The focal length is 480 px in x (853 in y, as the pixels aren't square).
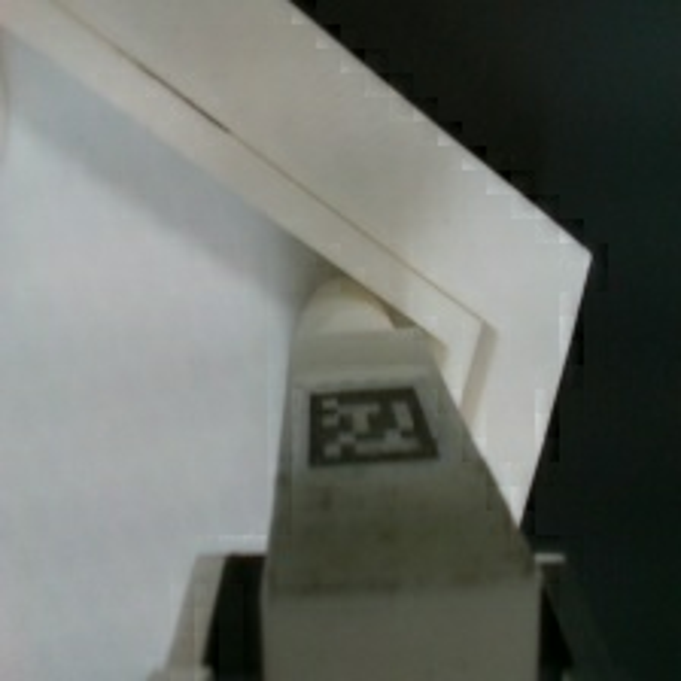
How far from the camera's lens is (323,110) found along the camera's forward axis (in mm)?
109

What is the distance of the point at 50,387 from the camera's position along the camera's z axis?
0.137 meters

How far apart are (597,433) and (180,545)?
13.8 centimetres

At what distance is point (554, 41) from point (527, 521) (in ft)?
0.288

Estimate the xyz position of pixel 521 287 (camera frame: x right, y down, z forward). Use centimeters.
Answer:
(4.5, -0.7, 12.2)

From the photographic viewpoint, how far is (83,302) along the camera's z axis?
135 mm

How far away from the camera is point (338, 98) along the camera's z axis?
0.109 m

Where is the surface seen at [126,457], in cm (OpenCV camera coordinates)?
(-6.5, 2.0, 14.3)

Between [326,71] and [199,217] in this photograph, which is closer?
[326,71]

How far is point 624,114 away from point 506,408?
2.79 inches

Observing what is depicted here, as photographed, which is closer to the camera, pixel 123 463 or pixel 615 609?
pixel 123 463

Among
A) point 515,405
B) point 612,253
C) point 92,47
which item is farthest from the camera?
point 612,253

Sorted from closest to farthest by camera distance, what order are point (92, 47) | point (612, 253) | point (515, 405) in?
point (92, 47) < point (515, 405) < point (612, 253)

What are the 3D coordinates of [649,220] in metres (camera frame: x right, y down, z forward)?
(0.098, -0.021, 0.156)

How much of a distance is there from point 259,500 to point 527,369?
0.082 metres

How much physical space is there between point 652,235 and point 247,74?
132 millimetres

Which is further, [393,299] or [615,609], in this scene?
[615,609]

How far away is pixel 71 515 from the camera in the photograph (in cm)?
14.3

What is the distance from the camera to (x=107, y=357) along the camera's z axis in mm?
138

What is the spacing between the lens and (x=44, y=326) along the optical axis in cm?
13.5

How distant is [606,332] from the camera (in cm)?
15.9

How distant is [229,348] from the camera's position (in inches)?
5.61
